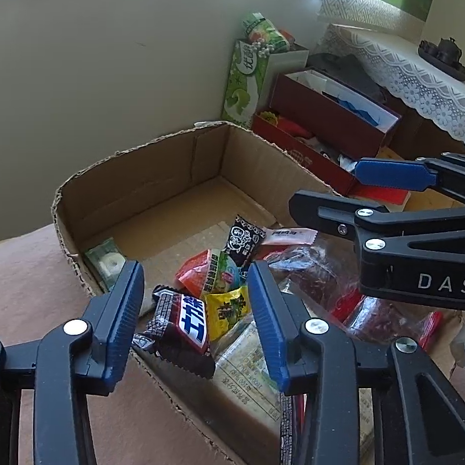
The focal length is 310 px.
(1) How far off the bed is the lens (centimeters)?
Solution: About 20.0 centimetres.
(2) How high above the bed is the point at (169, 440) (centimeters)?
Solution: About 0.0 centimetres.
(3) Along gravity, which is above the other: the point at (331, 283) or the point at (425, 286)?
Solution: The point at (425, 286).
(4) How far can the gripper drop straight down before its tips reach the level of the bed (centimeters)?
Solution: About 8.6 centimetres.
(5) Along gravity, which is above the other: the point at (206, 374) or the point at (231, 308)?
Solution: The point at (206, 374).
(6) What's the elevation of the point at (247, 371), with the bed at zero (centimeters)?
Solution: About 4.7 centimetres.
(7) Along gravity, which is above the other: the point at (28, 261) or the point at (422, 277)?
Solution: The point at (422, 277).
